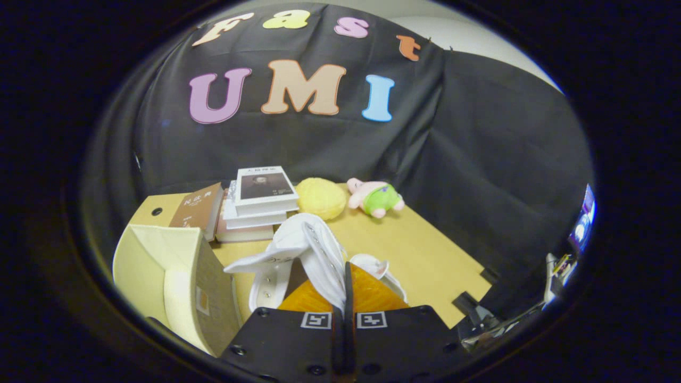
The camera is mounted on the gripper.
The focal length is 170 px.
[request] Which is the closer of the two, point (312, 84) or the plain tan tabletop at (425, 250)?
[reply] the plain tan tabletop at (425, 250)
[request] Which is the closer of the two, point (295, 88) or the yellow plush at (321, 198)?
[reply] the yellow plush at (321, 198)
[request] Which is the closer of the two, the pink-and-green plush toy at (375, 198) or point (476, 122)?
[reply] the pink-and-green plush toy at (375, 198)
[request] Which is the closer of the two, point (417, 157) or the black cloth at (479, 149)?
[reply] the black cloth at (479, 149)
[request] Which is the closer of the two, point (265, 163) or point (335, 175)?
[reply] point (265, 163)
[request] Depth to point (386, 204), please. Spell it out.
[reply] five hundred seventy-nine millimetres
